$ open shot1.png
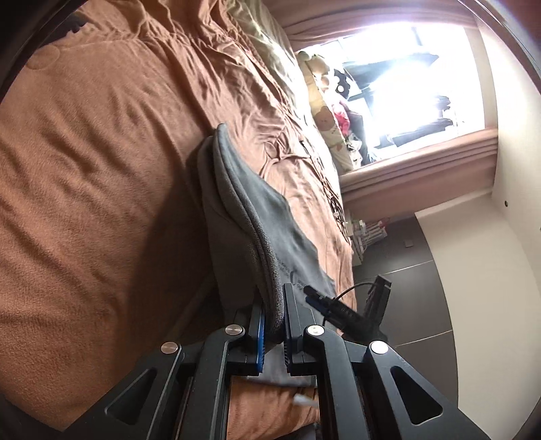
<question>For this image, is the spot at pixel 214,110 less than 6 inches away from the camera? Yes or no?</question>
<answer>No</answer>
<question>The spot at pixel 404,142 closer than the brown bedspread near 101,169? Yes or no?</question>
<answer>No</answer>
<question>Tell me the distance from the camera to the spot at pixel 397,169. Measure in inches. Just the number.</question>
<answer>60.9</answer>
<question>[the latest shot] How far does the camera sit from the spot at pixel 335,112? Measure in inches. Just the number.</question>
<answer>59.3</answer>
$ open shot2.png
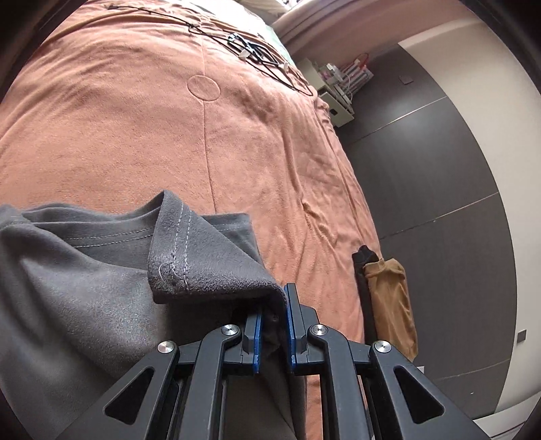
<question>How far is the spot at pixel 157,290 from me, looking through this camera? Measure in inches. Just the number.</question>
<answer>3.2</answer>
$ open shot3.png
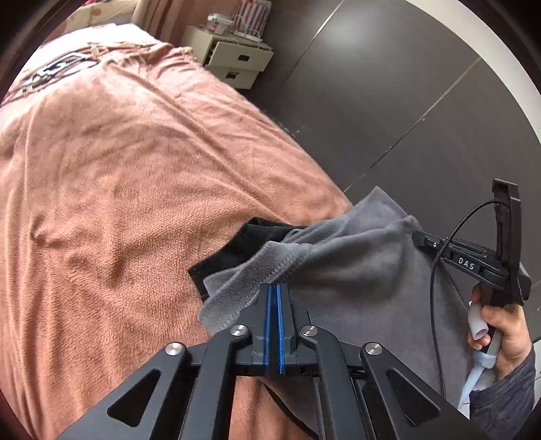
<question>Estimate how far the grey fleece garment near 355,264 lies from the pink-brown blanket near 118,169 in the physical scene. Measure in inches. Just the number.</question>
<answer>8.8</answer>
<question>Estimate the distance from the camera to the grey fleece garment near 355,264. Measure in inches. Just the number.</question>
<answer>6.2</answer>
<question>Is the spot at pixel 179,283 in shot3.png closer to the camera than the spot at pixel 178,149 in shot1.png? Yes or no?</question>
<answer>Yes</answer>
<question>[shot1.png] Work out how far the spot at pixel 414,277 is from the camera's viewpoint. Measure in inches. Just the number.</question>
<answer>61.3</answer>
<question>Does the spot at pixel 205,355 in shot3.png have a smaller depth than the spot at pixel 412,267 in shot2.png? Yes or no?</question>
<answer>Yes</answer>
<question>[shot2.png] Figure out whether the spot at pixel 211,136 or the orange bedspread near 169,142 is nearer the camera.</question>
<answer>orange bedspread near 169,142</answer>
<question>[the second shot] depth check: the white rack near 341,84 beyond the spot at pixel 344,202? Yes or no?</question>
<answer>Yes</answer>
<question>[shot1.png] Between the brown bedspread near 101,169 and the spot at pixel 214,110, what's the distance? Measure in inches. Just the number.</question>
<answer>11.1</answer>
